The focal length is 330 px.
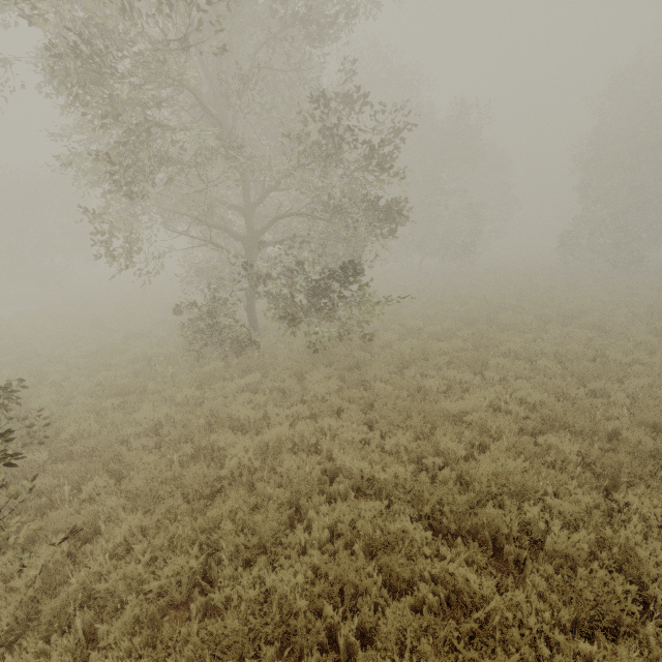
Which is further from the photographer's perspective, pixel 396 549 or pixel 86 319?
pixel 86 319

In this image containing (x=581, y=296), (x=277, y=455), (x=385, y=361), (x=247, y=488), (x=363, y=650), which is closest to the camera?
(x=363, y=650)

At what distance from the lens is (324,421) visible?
712 cm

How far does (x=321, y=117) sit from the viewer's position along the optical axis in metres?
8.62

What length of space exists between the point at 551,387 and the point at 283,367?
7552mm

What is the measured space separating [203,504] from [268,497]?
1012 millimetres

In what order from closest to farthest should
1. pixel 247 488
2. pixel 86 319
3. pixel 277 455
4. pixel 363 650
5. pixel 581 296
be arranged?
1. pixel 363 650
2. pixel 247 488
3. pixel 277 455
4. pixel 581 296
5. pixel 86 319

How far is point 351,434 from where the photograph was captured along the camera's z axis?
675 centimetres

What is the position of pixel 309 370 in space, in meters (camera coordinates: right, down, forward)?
(-0.66, 1.24, 10.33)

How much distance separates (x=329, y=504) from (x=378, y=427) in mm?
2195

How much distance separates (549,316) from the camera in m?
15.1

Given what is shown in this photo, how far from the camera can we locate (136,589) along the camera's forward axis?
13.7 ft

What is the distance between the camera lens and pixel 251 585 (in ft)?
12.7

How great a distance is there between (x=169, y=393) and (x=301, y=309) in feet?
14.6

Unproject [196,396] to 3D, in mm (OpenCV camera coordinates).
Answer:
(-3594, 1749, 8812)

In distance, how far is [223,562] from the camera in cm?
424

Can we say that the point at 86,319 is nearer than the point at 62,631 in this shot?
No

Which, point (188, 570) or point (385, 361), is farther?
point (385, 361)

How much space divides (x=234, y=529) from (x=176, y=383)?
21.1ft

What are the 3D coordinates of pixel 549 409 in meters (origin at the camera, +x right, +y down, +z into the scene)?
(4.87, 1.74, 7.37)

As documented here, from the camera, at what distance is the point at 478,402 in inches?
297

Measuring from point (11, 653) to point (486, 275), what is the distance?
104 ft

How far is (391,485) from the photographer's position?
5.16 meters
